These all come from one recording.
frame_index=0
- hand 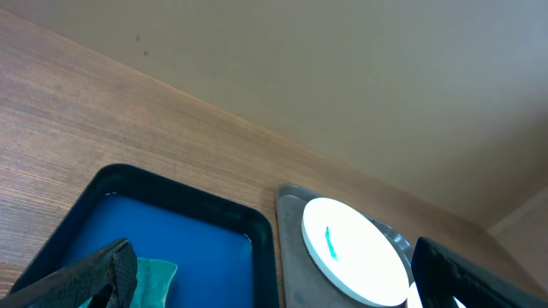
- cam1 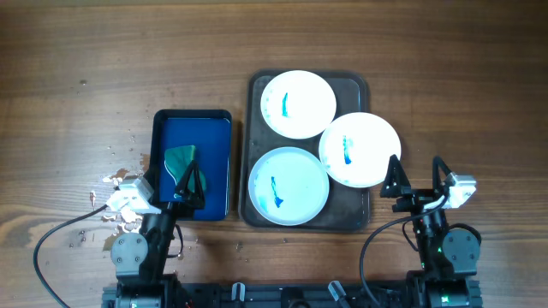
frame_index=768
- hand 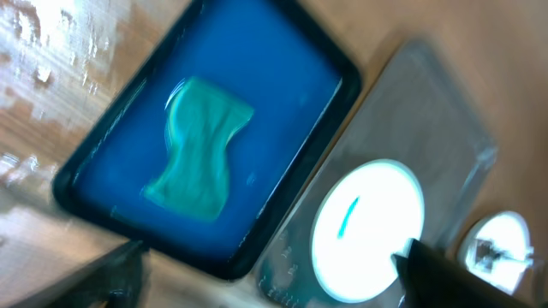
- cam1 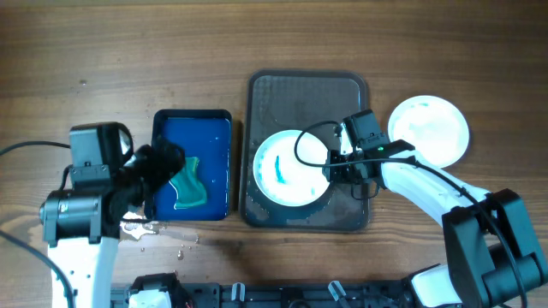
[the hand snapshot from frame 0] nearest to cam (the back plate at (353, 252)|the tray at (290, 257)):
the tray
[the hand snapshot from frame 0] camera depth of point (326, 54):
22 inches
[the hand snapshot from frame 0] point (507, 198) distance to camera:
34 inches
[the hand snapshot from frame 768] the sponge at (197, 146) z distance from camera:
10 inches
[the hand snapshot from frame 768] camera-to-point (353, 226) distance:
15 inches
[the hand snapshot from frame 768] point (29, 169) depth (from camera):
9 inches
